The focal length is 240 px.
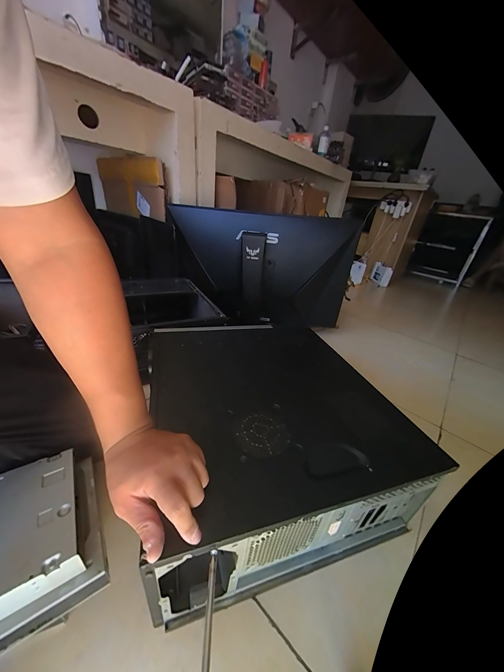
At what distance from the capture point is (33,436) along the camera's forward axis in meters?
0.328

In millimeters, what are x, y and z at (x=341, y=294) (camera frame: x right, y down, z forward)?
(371, -174, 1004)

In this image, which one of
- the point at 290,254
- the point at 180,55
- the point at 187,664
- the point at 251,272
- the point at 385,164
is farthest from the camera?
the point at 180,55

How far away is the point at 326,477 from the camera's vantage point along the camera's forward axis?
0.990 ft

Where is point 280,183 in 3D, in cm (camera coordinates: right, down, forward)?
(13.8, -75.0, 118.6)

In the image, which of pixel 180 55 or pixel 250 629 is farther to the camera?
pixel 180 55

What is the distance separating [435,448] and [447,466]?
3.0 centimetres

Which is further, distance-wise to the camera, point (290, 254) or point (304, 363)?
point (290, 254)

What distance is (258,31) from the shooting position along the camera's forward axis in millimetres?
1122

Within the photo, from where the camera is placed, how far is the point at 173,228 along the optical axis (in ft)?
2.782

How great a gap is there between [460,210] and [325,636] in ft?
7.394

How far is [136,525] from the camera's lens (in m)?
0.224

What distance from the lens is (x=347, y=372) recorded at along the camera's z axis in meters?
0.509

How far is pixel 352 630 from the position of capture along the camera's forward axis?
30.8 centimetres

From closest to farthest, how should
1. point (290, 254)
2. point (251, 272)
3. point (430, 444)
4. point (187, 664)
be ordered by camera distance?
point (187, 664), point (430, 444), point (251, 272), point (290, 254)

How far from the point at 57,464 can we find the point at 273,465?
29.6 cm

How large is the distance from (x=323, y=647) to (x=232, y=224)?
92.5 centimetres

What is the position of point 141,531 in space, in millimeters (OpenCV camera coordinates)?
(-102, 180, 222)

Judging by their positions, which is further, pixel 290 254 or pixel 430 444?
pixel 290 254

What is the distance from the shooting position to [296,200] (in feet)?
3.951

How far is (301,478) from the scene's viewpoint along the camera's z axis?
11.80 inches

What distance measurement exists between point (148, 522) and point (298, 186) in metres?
1.311

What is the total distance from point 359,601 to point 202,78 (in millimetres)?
1331
